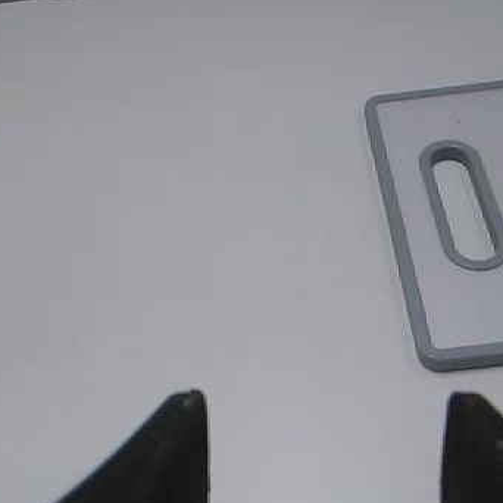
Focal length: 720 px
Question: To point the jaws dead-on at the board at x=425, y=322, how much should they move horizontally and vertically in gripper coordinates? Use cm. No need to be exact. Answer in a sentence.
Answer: Shift 6 cm to the right and 10 cm down.

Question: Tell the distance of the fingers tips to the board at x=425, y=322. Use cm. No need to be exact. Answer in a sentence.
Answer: The board at x=425, y=322 is 28 cm away.

